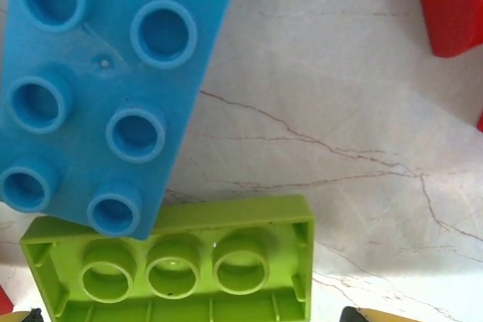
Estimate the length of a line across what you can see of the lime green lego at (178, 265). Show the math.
Actual span: about 6.5 cm
Edge pixels: (33, 274), (312, 258)
Span in pixels = sqrt((312 - 33)^2 + (274 - 258)^2) = 279 px
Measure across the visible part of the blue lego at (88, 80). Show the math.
Actual span: about 3.1 cm
Edge pixels: (4, 73), (198, 91)
Span in pixels = sqrt((198 - 4)^2 + (91 - 73)^2) = 195 px
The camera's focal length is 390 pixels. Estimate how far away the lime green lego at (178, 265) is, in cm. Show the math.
Distance = focal length * actual span / span in pixels = 390 * 6.5 / 279 = 9.1 cm
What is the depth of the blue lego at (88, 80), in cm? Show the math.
Distance = focal length * actual span / span in pixels = 390 * 3.1 / 195 = 6.2 cm
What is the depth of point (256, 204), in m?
0.09
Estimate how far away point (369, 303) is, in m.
0.11
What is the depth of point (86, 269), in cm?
9.2
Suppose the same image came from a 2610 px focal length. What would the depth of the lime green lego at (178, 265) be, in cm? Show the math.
Distance = focal length * actual span / span in pixels = 2610 * 6.5 / 279 = 60.8 cm
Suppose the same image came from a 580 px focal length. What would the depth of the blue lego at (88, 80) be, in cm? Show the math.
Distance = focal length * actual span / span in pixels = 580 * 3.1 / 195 = 9.2 cm
